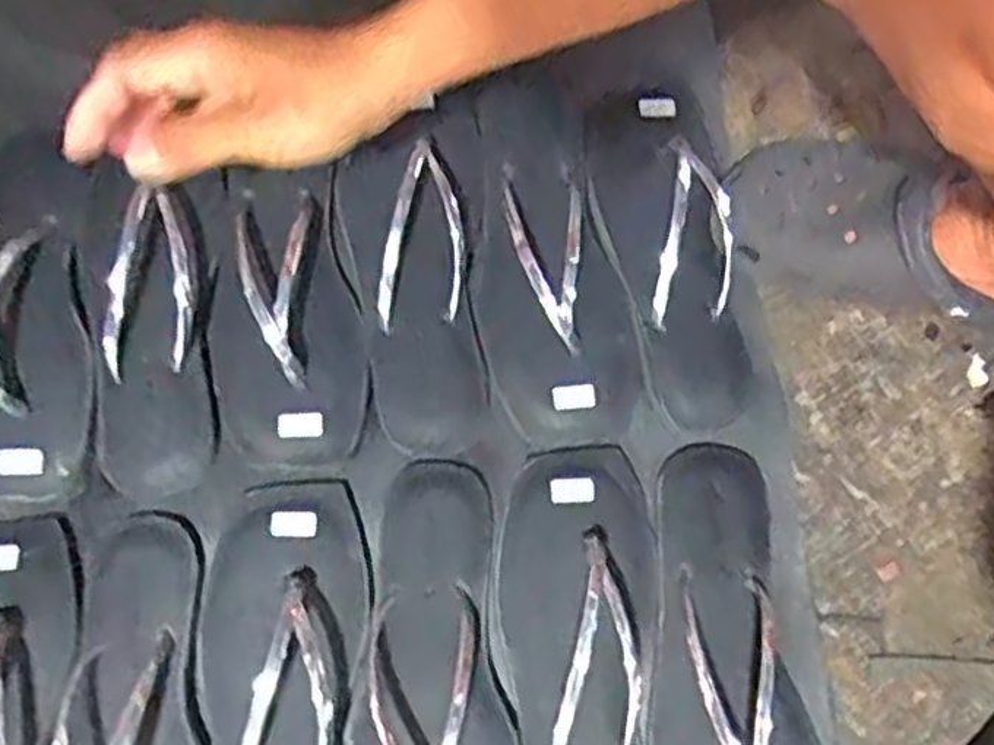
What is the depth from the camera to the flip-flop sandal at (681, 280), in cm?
63.2
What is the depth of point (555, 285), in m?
0.60
